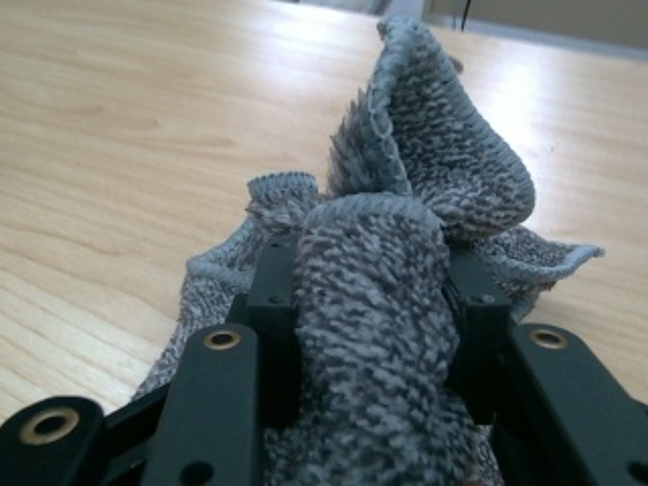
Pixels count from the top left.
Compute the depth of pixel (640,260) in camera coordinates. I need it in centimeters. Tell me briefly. Estimated at 19.6 centimeters.
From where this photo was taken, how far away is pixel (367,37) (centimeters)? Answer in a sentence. It's roughly 37.1 centimeters from the lens.
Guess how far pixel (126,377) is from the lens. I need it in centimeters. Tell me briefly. About 14.6 centimeters from the camera.
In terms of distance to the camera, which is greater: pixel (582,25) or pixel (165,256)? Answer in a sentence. I think pixel (582,25).
